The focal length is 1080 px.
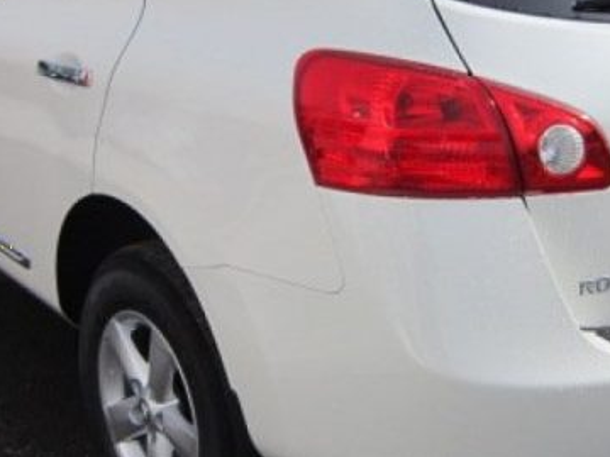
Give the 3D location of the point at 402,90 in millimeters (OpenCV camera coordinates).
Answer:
(174, -246, 1902)

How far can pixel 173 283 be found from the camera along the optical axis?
231 cm

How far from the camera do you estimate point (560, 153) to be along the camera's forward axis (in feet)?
6.29

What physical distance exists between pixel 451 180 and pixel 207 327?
2.18 ft

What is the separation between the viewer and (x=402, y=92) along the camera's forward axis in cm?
190

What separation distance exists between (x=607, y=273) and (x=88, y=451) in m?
1.68

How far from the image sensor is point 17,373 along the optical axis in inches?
139

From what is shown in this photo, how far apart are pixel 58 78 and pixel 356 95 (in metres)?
1.03

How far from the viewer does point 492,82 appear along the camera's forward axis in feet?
6.21

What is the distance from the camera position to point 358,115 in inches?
75.3

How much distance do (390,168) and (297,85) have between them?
0.26 meters

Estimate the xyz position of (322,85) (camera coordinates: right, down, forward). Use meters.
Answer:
(0.03, -0.26, 1.97)

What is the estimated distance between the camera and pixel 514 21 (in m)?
1.96

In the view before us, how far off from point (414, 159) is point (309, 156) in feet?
0.65

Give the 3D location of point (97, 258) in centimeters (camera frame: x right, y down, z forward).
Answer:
(-55, 8, 288)

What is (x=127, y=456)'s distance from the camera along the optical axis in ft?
8.78

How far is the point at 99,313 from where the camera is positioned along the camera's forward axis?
8.64ft
